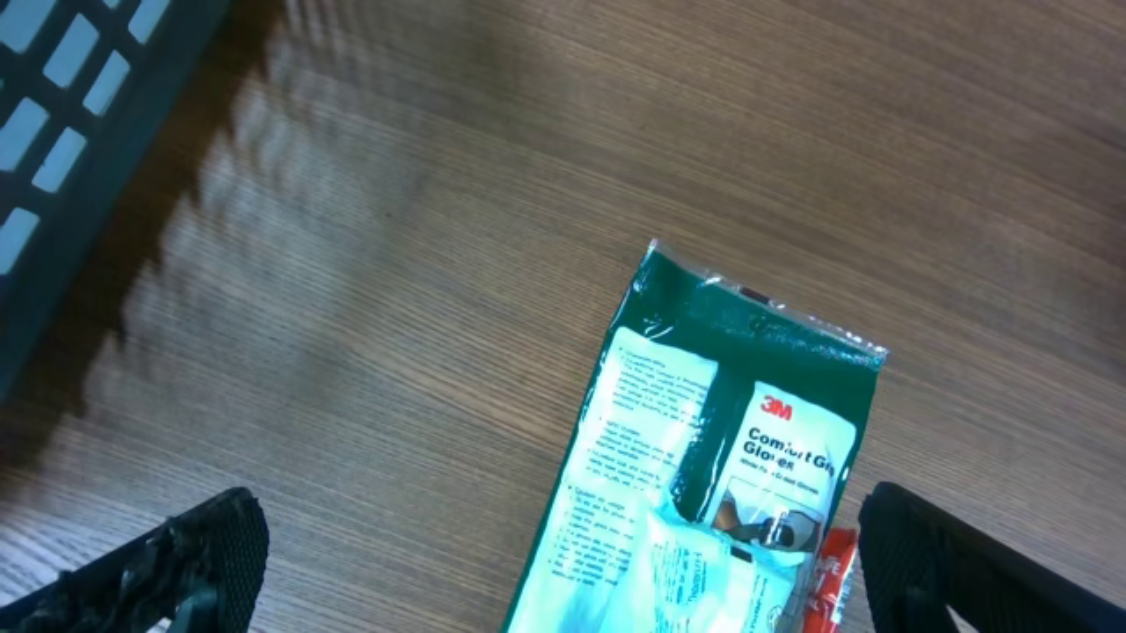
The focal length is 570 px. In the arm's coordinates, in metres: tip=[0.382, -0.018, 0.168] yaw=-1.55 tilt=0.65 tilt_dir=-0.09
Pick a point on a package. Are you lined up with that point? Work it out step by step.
Package: at (732, 387)
Spot straight below the gripper: (528, 461)
Offset right in the image ≈ 0.096 m
Offset up in the image ≈ 0.035 m
Image right, in the arm's axes = (cos(yaw), sin(yaw)) = (cos(-1.55), sin(-1.55)) = (0.021, -1.000)
Image up, in the arm's axes = (-sin(yaw), cos(yaw)) = (1.000, 0.021)
Move = offset right × image right + offset up × image up = 0.096 × (0.021, -1.000) + 0.035 × (1.000, 0.021) = (0.037, -0.095) m
Goal = tip + move = (0.382, -0.018) + (0.037, -0.095) = (0.419, -0.113) m
Distance to move = √(0.037² + (-0.095)²) = 0.102 m
Lined up (within 0.02 m)? 0.102 ≥ 0.02, so no
